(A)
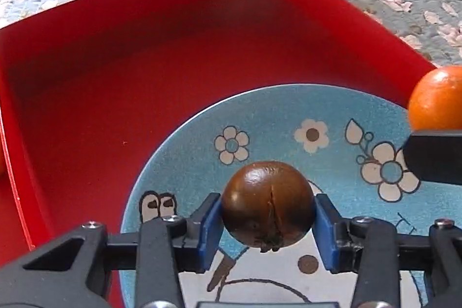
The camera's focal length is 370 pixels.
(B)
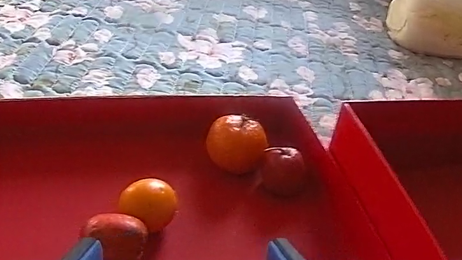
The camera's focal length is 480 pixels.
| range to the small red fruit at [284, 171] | 30cm |
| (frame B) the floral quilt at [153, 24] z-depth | 49cm |
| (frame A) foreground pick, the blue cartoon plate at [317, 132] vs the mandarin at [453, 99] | the mandarin |
